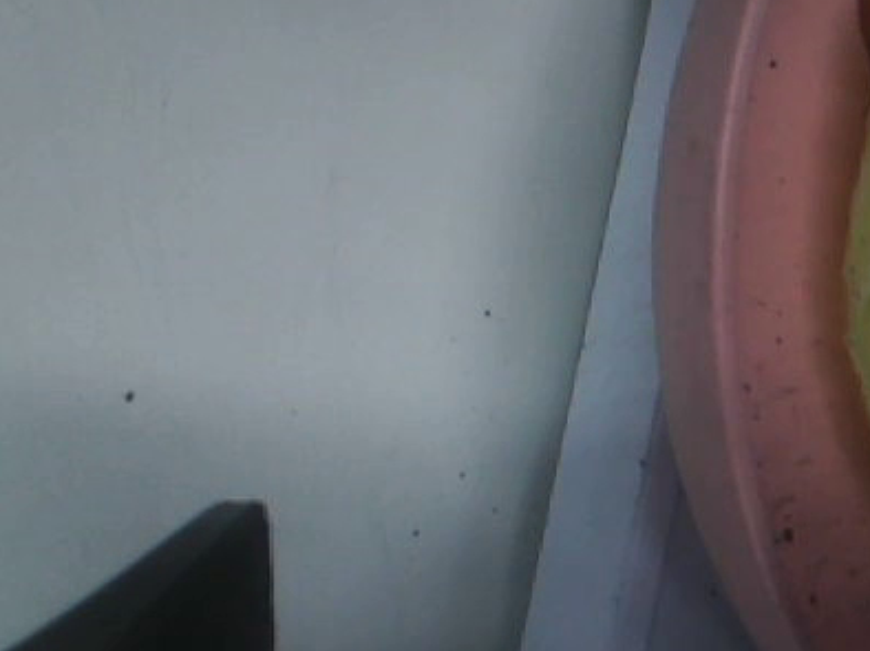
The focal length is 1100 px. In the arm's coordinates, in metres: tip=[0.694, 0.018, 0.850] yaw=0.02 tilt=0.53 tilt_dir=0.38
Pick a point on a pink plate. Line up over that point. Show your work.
Pink plate: pixel (811, 535)
Where the gripper would land: (332, 374)
Error right in the picture ≈ 0.061 m
Error up in the picture ≈ -0.020 m
Picture right, in the arm's axes = (cos(yaw), sin(yaw)) = (cos(0.02), sin(0.02)) = (1.000, 0.020)
Picture up, in the arm's axes = (-sin(yaw), cos(yaw)) = (-0.020, 1.000)
Move = error right · picture right + error up · picture up = 0.061 · (1.000, 0.020) + (-0.020) · (-0.020, 1.000) = (0.061, -0.019) m
Target = tip + move = (0.694, 0.018) + (0.061, -0.019) = (0.755, -0.001) m
Distance to move = √(0.061² + (-0.019)²) = 0.064 m
Lined up before moving (within 0.02 m)? 0.064 ≥ 0.02, so no
